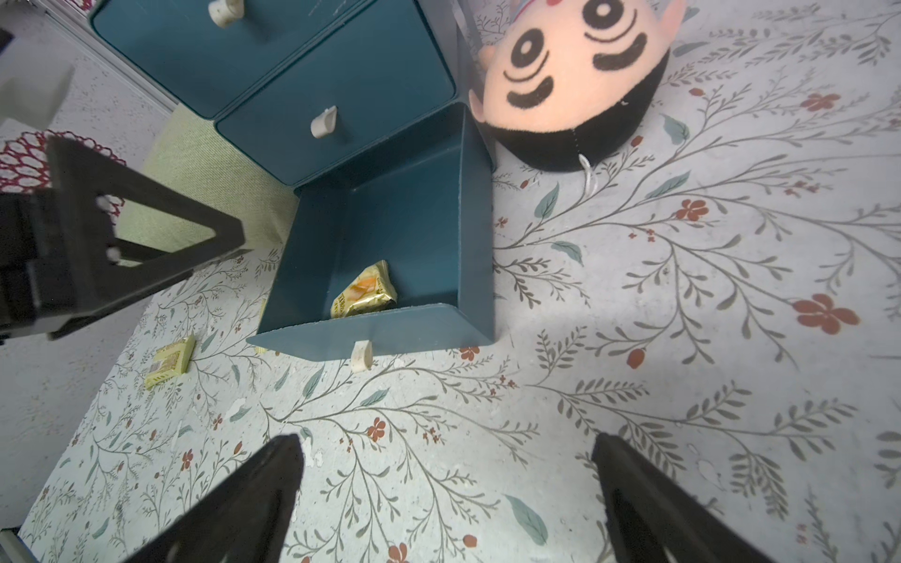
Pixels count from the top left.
**Question:** Suppose a gust pushed the yellow cookie packet at [367, 296] rightward in the camera's view. Would that bring it nearer to the plush toy side to side?
**Answer:** yes

**Question:** To nest the yellow cookie packet at [367, 296] onto the plush toy, which horizontal direction must the yellow cookie packet at [367, 296] move as the camera sees it: left or right?
**Answer:** right

